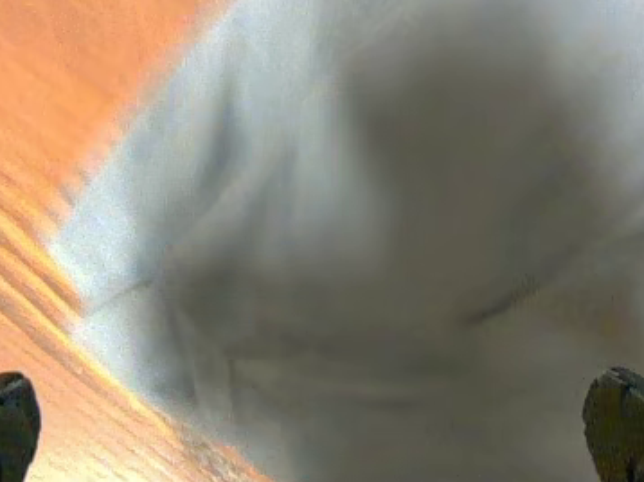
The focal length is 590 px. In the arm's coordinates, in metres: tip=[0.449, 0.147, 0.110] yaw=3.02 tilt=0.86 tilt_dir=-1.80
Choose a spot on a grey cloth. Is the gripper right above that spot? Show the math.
Grey cloth: pixel (491, 175)
Going straight down, the gripper lands at: (273, 417)
Error right in the picture ~ 0.066 m
Error up in the picture ~ 0.075 m
Picture right, in the arm's axes = (cos(yaw), sin(yaw)) = (cos(3.02), sin(3.02)) = (-0.993, 0.121)
Picture up, in the arm's axes = (-sin(yaw), cos(yaw)) = (-0.121, -0.993)
Move = error right * picture right + error up * picture up = 0.066 * (-0.993, 0.121) + 0.075 * (-0.121, -0.993) = (-0.075, -0.066) m
New position = tip + move = (0.449, 0.147) + (-0.075, -0.066) = (0.374, 0.081) m
Length of the move = sqrt((-0.075)**2 + (-0.066)**2) = 0.100 m
Lined up (within 0.02 m)? 0.100 >= 0.02, so no
